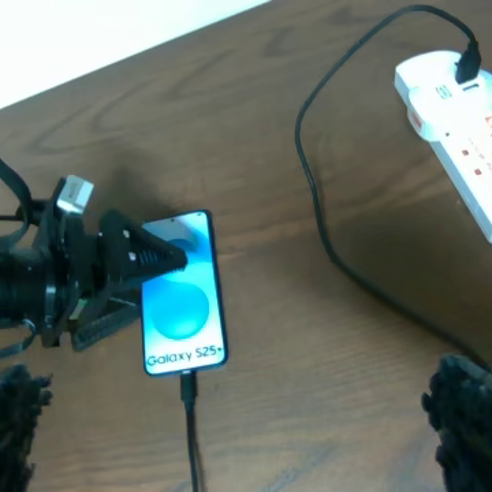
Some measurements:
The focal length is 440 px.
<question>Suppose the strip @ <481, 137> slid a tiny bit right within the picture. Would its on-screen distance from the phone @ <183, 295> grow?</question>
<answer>yes</answer>
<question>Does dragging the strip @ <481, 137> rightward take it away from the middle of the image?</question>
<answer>yes</answer>
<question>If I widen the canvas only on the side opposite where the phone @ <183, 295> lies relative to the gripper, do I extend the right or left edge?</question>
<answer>right</answer>
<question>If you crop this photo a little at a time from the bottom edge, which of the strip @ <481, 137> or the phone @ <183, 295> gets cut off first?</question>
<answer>the phone</answer>
